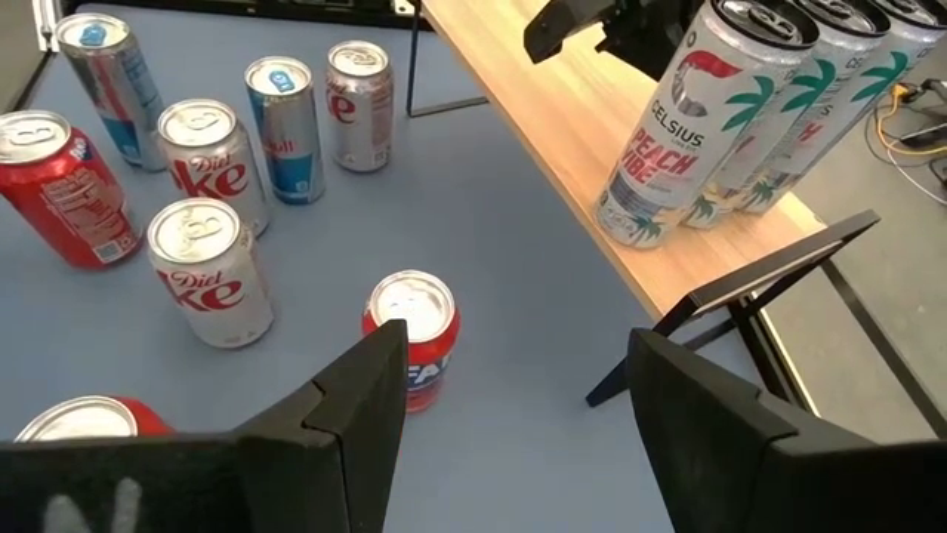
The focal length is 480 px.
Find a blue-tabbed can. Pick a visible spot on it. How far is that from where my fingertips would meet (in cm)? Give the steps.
Where the fingertips would meet: at (527, 351), depth ≈ 10.9 cm
Blue-tabbed can: at (277, 76), depth ≈ 40.2 cm
Forward = object depth - fingertip depth = 40.2 - 10.9 = 29.3 cm
Right of the fingertips ≈ -18.3 cm
Down from the fingertips ≈ -18.2 cm
Distance = √(forward² + right² + down²) = √(29.3² + (-18.3)² + (-18.2)²) = 39.0 cm
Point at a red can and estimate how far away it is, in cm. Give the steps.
Location: (61, 187)
Edges: (28, 221), (98, 154)
Apparent span = √((98 - 28)² + (221 - 154)²) = 97 px
Physical span ≈ 7.0 cm
Depth = focal length × physical span / apparent span = 480 × 7.0 / 97 = 34.6 cm
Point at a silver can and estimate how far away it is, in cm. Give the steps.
Location: (360, 76)
Edges: (359, 40), (359, 171)
Apparent span = 171 - 40 = 131 px
Physical span ≈ 13.0 cm
Depth = focal length × physical span / apparent span = 480 × 13.0 / 131 = 47.6 cm
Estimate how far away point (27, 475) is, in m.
0.03
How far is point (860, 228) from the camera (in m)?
0.35
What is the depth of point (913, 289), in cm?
187.0
